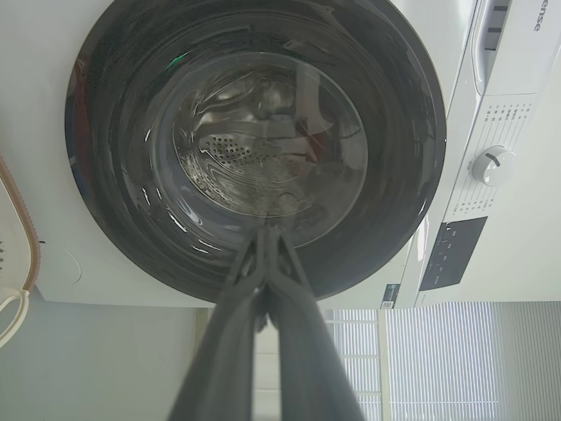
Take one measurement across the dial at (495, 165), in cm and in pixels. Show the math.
True span ≈ 5.6 cm
Opposite edges: (485, 184), (505, 148)
Span in the image = √((505 - 485)² + (184 - 148)²) = 41 px
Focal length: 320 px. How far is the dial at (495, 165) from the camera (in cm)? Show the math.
Depth = focal length × true span / span in the image = 320 × 5.6 / 41 = 43.7 cm
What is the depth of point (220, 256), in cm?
52.5
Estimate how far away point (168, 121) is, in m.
0.440
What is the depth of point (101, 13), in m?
0.358
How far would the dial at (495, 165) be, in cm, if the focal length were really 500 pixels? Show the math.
Depth = focal length × true span / span in the image = 500 × 5.6 / 41 = 68.3 cm
